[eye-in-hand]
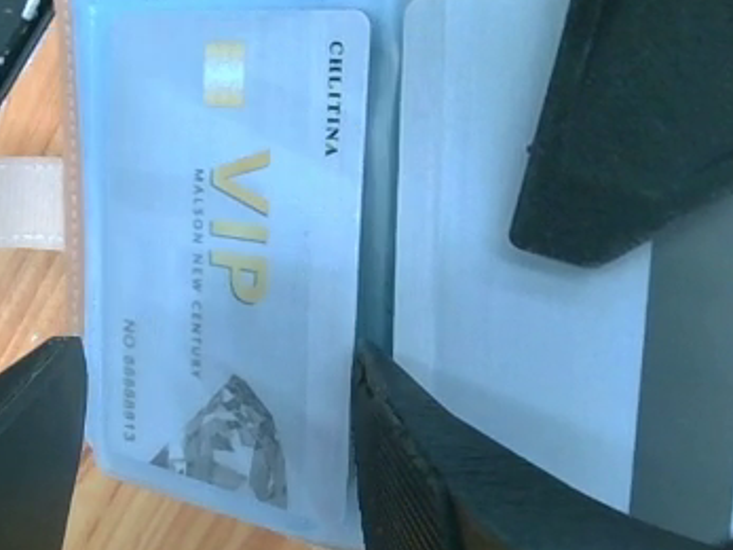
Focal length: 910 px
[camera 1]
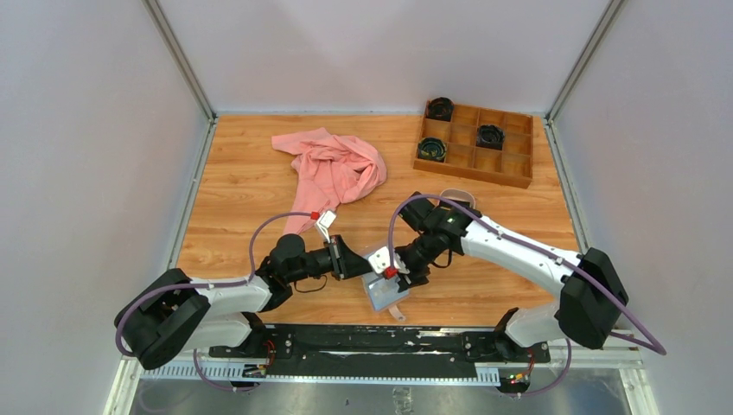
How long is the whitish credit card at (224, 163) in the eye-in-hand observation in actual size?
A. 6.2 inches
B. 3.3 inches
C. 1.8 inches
B. 3.3 inches
